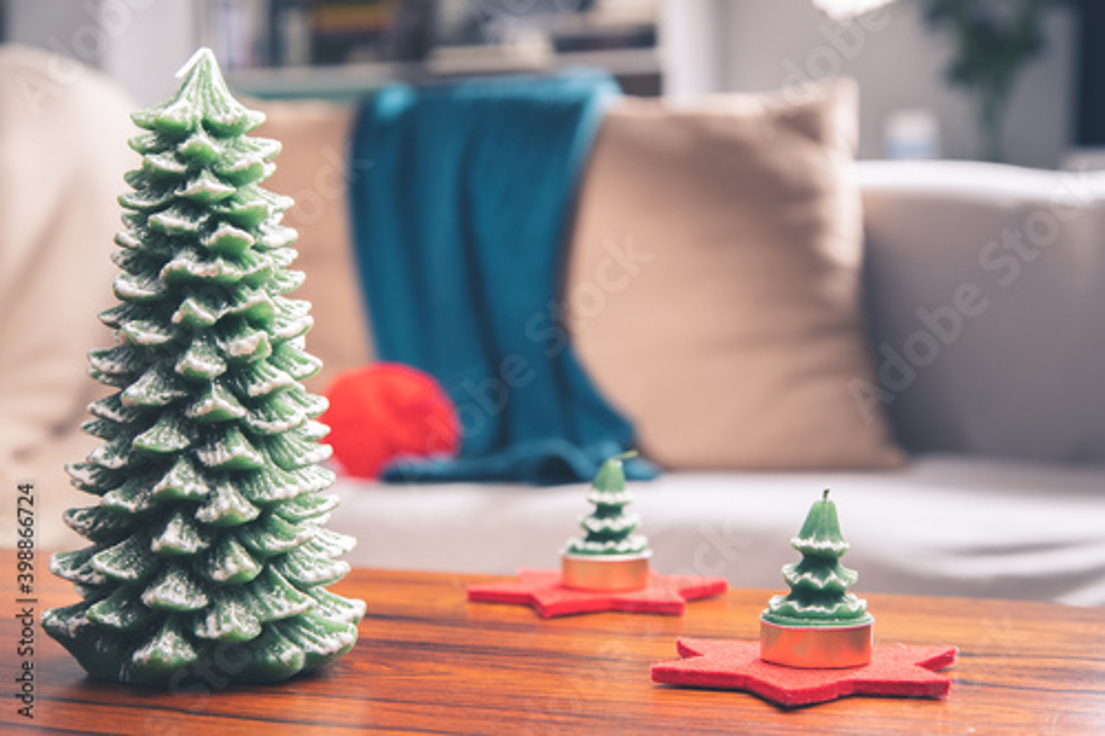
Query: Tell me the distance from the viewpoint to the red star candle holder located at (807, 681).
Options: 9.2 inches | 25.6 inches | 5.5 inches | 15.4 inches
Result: 25.6 inches
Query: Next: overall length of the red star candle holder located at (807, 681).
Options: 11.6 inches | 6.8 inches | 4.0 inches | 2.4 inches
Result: 4.0 inches
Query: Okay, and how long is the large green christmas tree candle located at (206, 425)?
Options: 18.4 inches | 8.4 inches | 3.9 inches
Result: 8.4 inches
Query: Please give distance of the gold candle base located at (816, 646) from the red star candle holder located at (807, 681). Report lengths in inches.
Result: 0.7 inches
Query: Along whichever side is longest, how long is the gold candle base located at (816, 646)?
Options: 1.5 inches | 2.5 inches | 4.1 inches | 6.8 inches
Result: 1.5 inches
